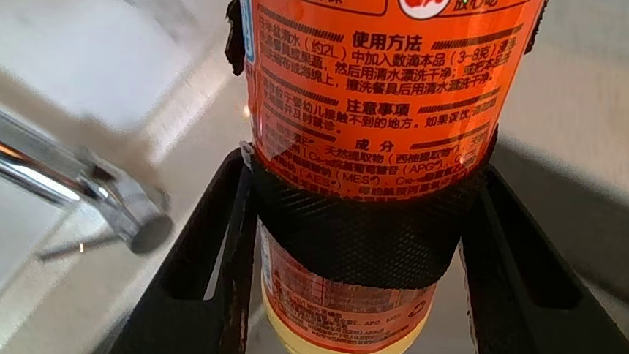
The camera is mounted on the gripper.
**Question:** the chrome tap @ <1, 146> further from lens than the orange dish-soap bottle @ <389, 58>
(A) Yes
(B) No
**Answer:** A

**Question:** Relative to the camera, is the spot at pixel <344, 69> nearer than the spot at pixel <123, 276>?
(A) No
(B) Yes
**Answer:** B

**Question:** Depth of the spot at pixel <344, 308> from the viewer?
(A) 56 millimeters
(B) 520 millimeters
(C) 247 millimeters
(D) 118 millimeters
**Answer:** D

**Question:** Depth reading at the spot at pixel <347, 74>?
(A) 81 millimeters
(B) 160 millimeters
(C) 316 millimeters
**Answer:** A

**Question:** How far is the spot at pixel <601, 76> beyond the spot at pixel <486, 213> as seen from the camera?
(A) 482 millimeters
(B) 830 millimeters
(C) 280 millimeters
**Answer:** C

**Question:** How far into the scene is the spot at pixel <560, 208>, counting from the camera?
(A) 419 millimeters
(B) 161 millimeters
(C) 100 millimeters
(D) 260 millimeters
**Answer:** A

